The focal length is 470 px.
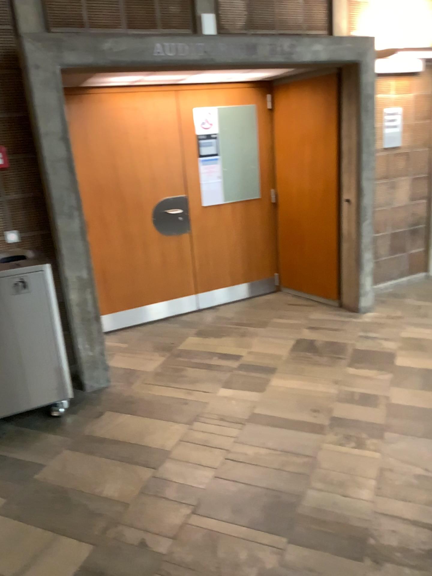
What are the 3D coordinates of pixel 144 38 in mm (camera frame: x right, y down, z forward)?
(-449, -1540, 3002)

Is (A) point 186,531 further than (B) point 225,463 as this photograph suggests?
No

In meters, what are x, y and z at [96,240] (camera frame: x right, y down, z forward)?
(-1.03, -0.36, 4.15)

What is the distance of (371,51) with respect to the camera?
3.79m

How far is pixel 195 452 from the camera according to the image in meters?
2.55

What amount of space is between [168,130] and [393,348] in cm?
262

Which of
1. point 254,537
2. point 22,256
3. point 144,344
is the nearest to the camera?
point 254,537

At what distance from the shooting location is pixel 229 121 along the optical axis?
4.45 metres

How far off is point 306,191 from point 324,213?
0.29 metres

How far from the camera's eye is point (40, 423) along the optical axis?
2.94 meters

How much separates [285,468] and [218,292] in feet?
8.57

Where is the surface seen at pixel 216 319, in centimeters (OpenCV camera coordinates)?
(1, 35, 445)

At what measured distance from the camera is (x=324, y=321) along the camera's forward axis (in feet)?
13.7

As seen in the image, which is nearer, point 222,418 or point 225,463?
point 225,463

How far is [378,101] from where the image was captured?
171 inches

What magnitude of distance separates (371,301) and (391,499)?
2555 mm

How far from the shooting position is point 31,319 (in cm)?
277

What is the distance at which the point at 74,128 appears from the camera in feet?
12.5

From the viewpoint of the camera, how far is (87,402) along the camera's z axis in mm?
3127

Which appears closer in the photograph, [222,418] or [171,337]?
[222,418]

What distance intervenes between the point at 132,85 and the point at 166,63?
0.95m

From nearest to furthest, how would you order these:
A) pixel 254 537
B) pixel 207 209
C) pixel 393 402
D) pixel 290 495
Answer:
pixel 254 537 → pixel 290 495 → pixel 393 402 → pixel 207 209

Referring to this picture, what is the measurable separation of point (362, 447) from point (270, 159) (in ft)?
10.1
